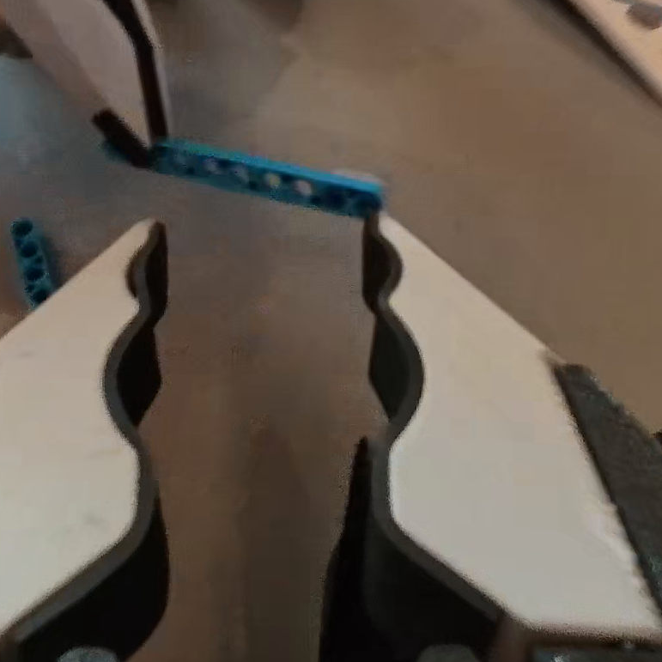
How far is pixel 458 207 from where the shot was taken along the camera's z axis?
0.770 ft

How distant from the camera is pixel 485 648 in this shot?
0.068 meters

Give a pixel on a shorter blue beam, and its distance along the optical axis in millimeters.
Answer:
[31,264], 191 millimeters

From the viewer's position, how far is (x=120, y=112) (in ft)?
0.503

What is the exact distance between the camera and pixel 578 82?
0.272 meters

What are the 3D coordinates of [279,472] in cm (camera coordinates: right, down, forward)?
(-1.5, 3.7, 18.4)

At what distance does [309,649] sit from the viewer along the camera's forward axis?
0.546 feet

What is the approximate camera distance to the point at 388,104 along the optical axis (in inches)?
9.90

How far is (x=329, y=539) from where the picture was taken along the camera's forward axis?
17.8 centimetres

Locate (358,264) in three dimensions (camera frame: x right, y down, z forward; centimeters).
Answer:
(0.8, -2.2, 21.8)

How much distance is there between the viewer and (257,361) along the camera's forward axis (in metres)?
0.197
